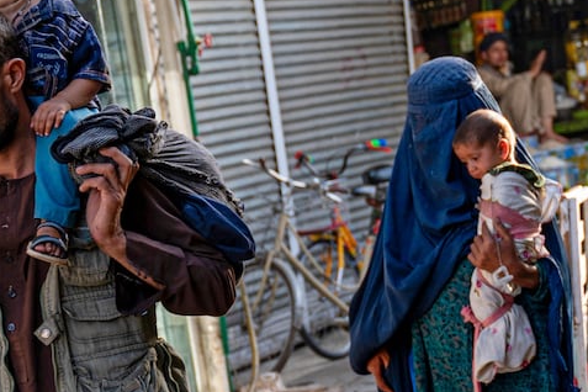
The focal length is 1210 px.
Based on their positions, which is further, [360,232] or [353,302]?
[360,232]

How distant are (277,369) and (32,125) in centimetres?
535

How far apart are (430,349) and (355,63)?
5802mm

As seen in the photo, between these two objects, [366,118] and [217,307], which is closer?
[217,307]

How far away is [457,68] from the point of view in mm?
3730

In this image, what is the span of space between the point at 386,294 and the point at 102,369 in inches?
54.7

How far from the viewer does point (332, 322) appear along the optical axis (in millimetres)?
8502

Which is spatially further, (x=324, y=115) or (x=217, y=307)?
(x=324, y=115)

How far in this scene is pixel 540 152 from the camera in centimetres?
1025

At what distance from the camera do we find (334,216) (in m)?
8.56

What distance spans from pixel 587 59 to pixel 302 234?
15.6 feet

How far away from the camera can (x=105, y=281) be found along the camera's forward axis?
2617 millimetres

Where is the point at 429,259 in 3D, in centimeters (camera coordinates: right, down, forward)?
(41, 19, 370)

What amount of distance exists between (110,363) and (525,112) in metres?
8.35

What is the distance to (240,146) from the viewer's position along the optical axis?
813 centimetres

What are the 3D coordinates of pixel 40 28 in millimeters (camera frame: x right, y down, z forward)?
(-577, -379, 2728)

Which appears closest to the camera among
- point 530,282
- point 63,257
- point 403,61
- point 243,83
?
point 63,257

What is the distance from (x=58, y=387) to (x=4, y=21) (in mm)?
806

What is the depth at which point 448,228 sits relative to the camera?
3.71 m

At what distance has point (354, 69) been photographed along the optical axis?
9338 mm

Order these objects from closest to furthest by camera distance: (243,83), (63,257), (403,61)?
(63,257)
(243,83)
(403,61)

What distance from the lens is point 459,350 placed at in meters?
3.67

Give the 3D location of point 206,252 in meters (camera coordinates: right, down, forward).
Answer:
(-0.19, 0.12, 2.62)
